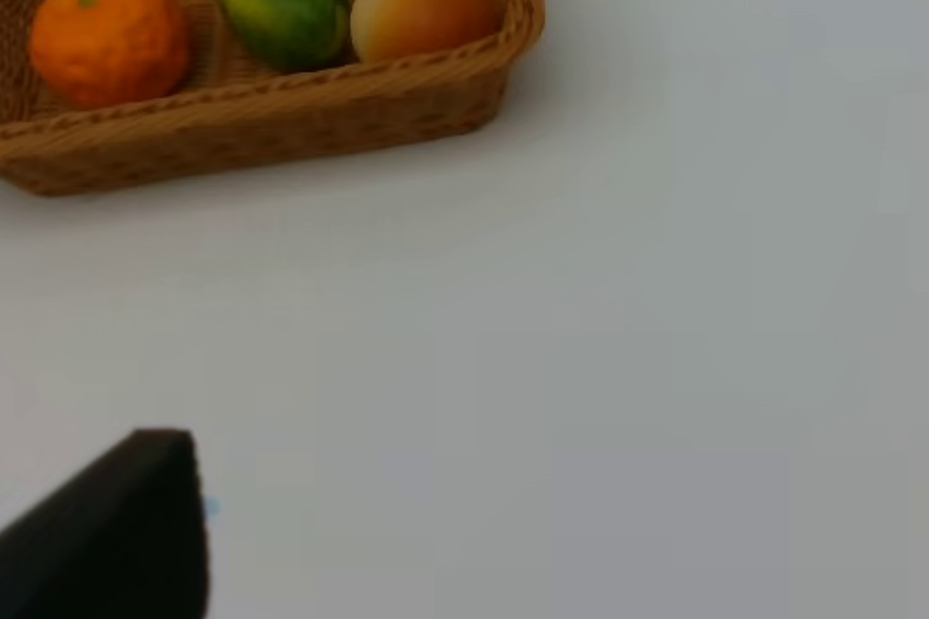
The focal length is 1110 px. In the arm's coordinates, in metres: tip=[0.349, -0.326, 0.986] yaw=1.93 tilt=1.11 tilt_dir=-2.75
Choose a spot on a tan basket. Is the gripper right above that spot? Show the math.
Tan basket: pixel (240, 119)
Going straight down, the gripper lands: below the image
Offset right in the image ~ -0.156 m
Offset up in the image ~ 0.295 m
Image right, in the arm's axes = (cos(yaw), sin(yaw)) = (cos(1.93), sin(1.93)) = (-0.352, 0.936)
Image up, in the arm's axes = (-sin(yaw), cos(yaw)) = (-0.936, -0.352)
Move = offset right * image right + offset up * image up = -0.156 * (-0.352, 0.936) + 0.295 * (-0.936, -0.352) = (-0.221, -0.250) m
New position = tip + move = (0.349, -0.326) + (-0.221, -0.250) = (0.128, -0.576) m
Distance to move = sqrt((-0.221)**2 + (-0.250)**2) = 0.334 m
Lined up (within 0.02 m)? 0.334 >= 0.02, so no
